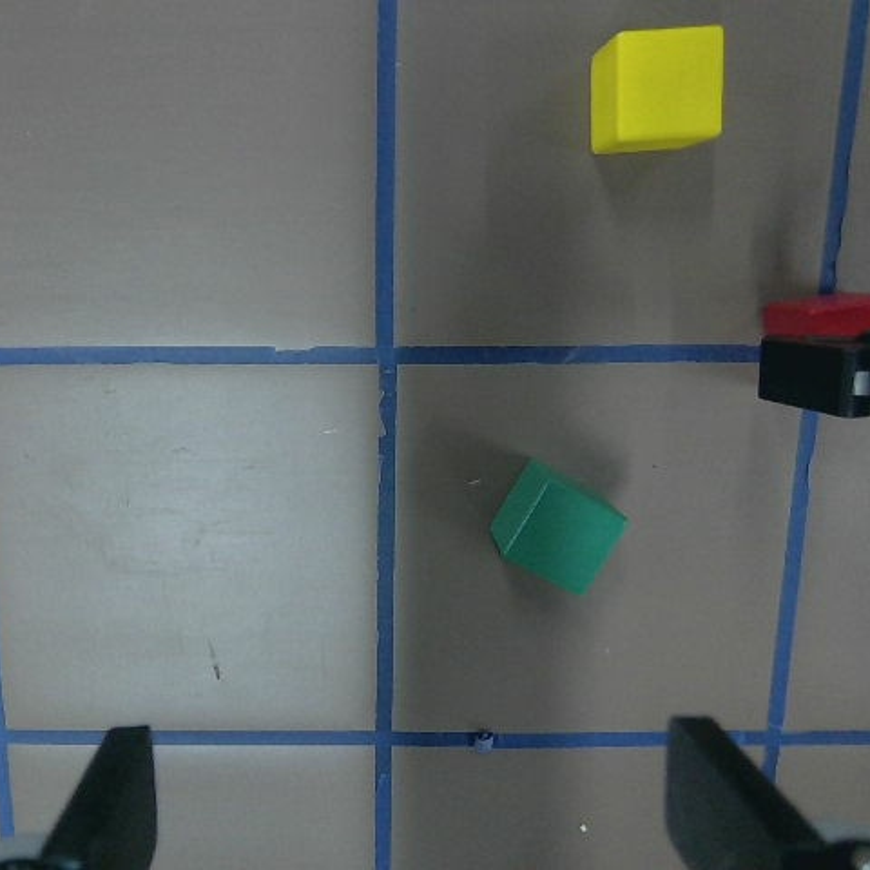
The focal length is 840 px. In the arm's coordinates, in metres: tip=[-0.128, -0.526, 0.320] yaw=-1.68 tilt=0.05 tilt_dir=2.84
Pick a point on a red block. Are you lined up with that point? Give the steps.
Red block: at (847, 316)
Going straight down, the gripper lands at: (369, 446)
Error right in the picture: about 0.236 m
Error up in the picture: about 0.069 m
Picture right, in the arm's axes = (cos(yaw), sin(yaw)) = (cos(-1.68), sin(-1.68)) = (-0.109, -0.994)
Picture up, in the arm's axes = (-sin(yaw), cos(yaw)) = (0.994, -0.109)
Move = error right * picture right + error up * picture up = 0.236 * (-0.109, -0.994) + 0.069 * (0.994, -0.109) = (0.043, -0.242) m
Target = tip + move = (-0.128, -0.526) + (0.043, -0.242) = (-0.085, -0.768) m
Length of the move = sqrt(0.043^2 + (-0.242)^2) = 0.246 m
Lined up (within 0.02 m)? 0.246 >= 0.02, so no
